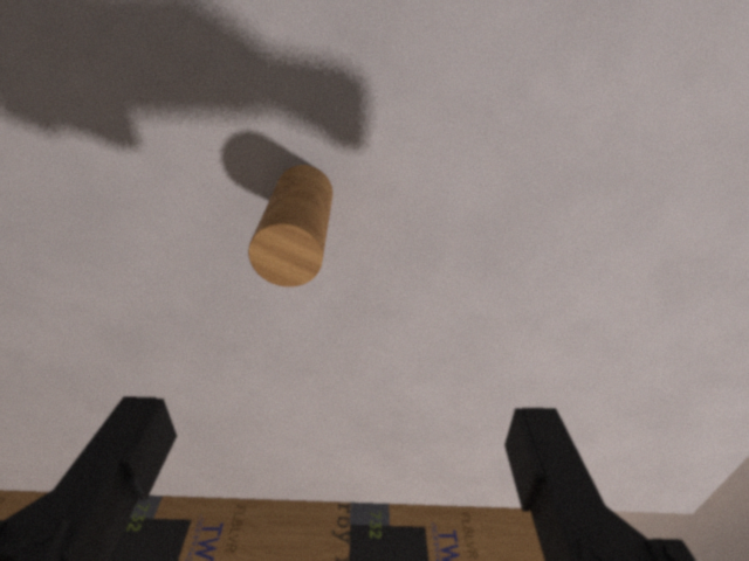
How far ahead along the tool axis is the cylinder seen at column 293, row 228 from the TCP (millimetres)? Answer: The cylinder seen at column 293, row 228 is 83 millimetres ahead.
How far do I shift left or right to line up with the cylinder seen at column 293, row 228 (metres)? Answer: Just about 0.026 metres to the left.
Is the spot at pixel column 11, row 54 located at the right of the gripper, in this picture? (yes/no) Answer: no
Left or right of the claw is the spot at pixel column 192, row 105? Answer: I'm going with left.
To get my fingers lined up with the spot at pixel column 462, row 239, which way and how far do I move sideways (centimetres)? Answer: Best guess: 6.3 centimetres to the right.
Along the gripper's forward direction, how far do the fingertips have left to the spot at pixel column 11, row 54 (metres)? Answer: That'd be 0.153 metres.
